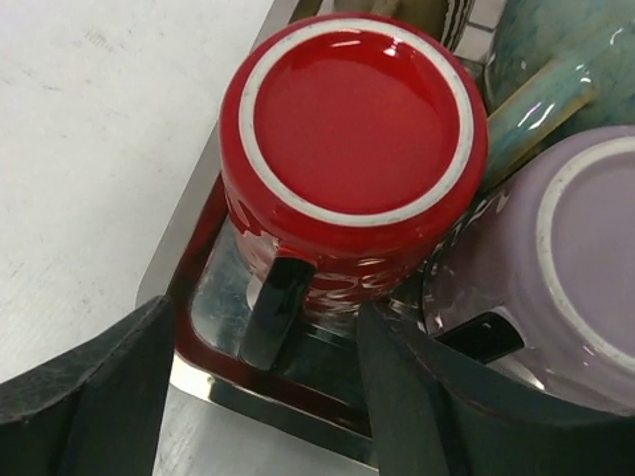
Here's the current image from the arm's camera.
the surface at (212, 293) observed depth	0.222 m
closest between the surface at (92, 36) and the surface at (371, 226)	The surface at (371, 226)
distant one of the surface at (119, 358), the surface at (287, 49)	The surface at (287, 49)
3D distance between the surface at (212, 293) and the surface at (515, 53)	0.155 m
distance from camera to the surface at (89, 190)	0.234 m
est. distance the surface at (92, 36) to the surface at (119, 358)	0.222 m
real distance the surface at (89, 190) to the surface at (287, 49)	0.127 m
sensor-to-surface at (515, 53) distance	0.208 m
